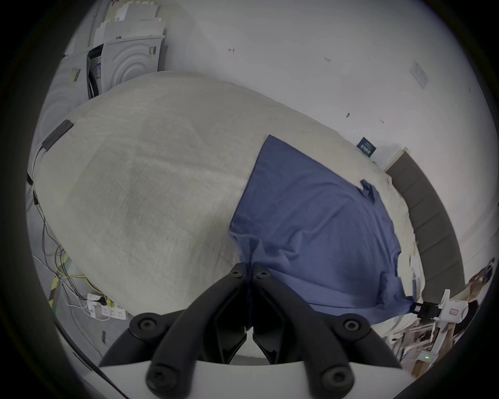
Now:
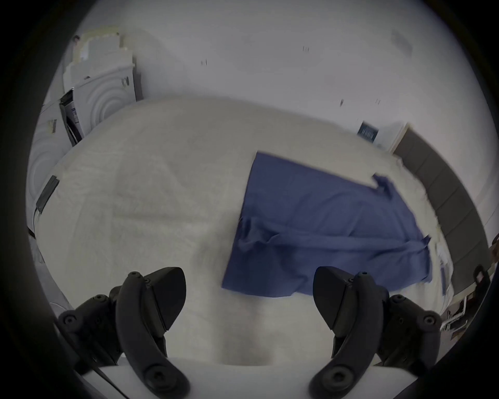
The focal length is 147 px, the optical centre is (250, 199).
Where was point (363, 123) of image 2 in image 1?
[363, 139]
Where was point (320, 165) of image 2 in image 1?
[317, 159]
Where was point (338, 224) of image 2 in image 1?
[325, 203]
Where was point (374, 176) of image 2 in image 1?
[362, 181]
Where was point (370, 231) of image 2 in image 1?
[351, 218]
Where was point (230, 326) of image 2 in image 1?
[231, 258]
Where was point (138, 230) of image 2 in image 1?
[161, 168]
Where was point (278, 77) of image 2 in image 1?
[296, 80]
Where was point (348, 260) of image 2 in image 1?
[330, 231]
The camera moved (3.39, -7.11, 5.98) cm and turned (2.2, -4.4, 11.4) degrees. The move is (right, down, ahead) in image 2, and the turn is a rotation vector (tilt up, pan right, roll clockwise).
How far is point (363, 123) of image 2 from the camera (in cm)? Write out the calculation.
In image 1: (363, 139)
Lens distortion: too large to triangulate
Depth ≈ 78.1 cm
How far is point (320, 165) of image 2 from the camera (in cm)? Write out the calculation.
In image 1: (317, 159)
Lens distortion: too large to triangulate
Depth ≈ 40.6 cm
